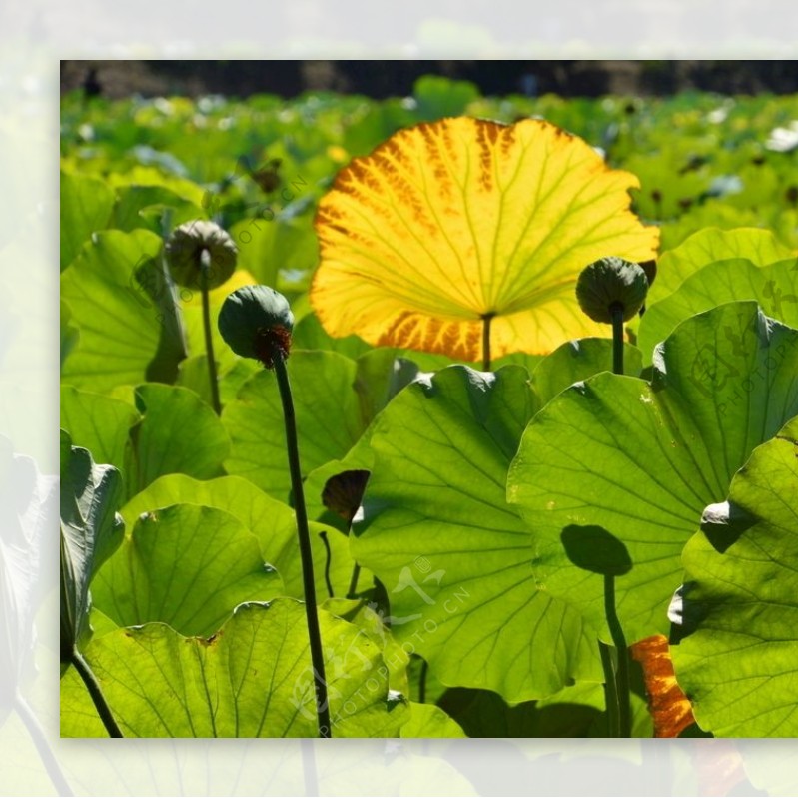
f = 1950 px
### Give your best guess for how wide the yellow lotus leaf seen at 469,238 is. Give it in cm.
38.6

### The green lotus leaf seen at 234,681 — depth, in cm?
213.5

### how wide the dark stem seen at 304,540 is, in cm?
1.2

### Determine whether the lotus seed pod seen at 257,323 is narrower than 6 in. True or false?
true

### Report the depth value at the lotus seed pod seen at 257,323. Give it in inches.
78.5

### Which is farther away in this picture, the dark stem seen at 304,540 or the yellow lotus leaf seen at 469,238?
yellow lotus leaf

